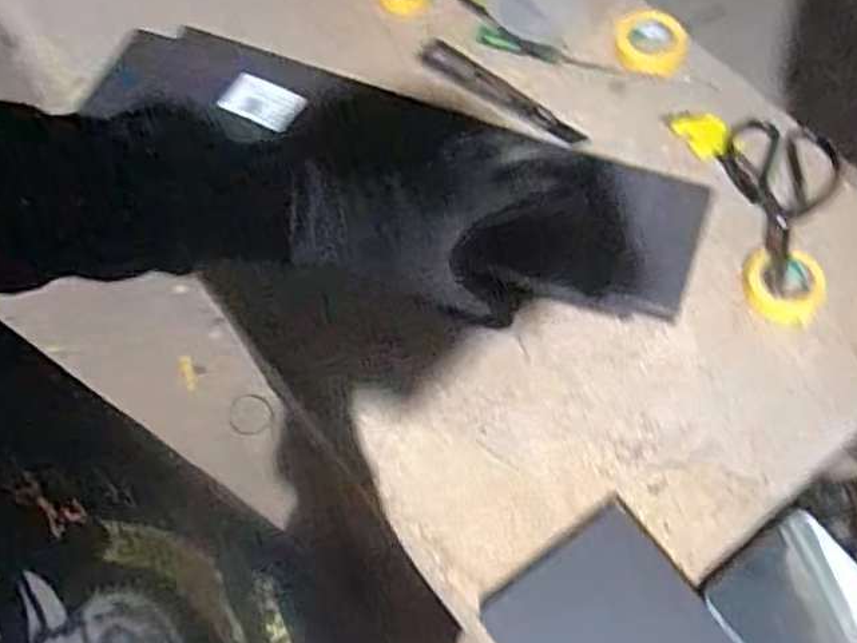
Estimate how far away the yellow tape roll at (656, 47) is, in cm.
73.5
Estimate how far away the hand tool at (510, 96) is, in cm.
72.2
